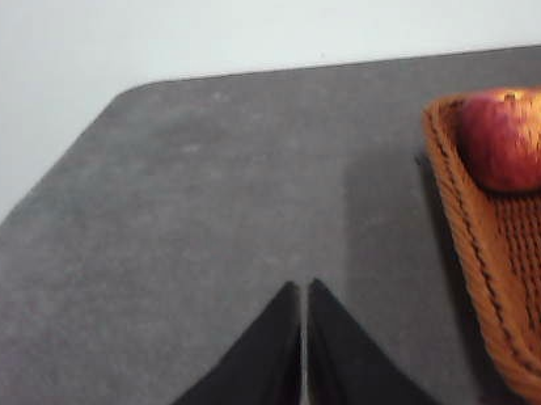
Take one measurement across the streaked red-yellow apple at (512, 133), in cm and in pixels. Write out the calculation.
Real size ≈ 6.9 cm
Edge pixels: (512, 89), (512, 192)
Apparent size = 192 - 89 = 103 px
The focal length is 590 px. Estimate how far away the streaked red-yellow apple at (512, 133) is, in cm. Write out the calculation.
Depth = focal length * real size / apparent size = 590 * 6.9 / 103 = 39.5 cm
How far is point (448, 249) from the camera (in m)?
0.386
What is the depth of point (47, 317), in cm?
36.9
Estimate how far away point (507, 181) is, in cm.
39.5
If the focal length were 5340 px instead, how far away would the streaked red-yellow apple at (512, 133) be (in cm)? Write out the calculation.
Depth = focal length * real size / apparent size = 5340 * 6.9 / 103 = 357.7 cm
